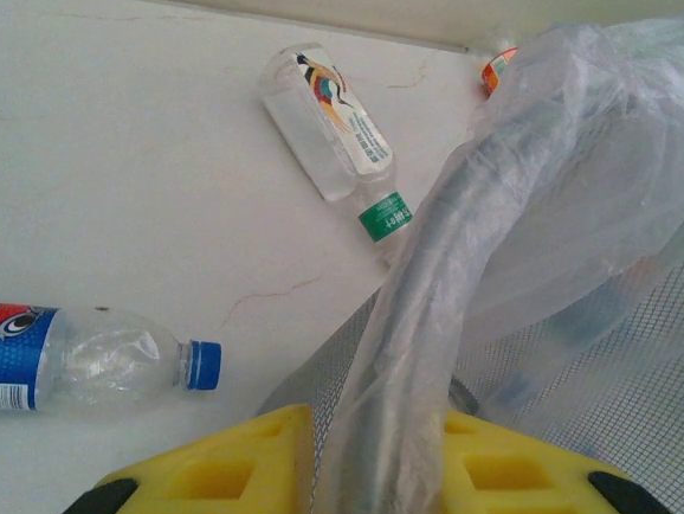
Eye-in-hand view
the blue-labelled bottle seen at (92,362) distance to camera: 0.263 m
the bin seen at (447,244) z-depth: 0.086 m
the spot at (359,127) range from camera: 0.388 m
